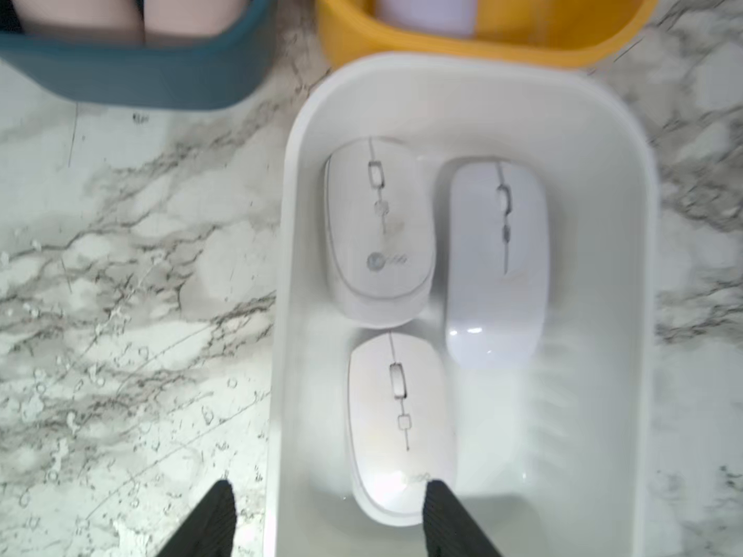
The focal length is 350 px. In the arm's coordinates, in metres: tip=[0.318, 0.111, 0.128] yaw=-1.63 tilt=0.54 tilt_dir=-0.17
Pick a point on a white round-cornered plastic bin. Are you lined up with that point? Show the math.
White round-cornered plastic bin: pixel (603, 435)
Where the gripper would land: (321, 412)
Gap right in the image ≈ 0.143 m
Gap up in the image ≈ -0.003 m
Image right, in the arm's axes = (cos(yaw), sin(yaw)) = (cos(-1.63), sin(-1.63)) = (-0.059, -0.998)
Image up, in the arm's axes = (-sin(yaw), cos(yaw)) = (0.998, -0.059)
Move = gap right × image right + gap up × image up = 0.143 × (-0.059, -0.998) + (-0.003) × (0.998, -0.059) = (-0.011, -0.143) m
New position = tip + move = (0.318, 0.111) + (-0.011, -0.143) = (0.307, -0.032) m
Length of the move = √((-0.011)² + (-0.143)²) = 0.143 m
Lined up (within 0.02 m)? 0.143 ≥ 0.02, so no
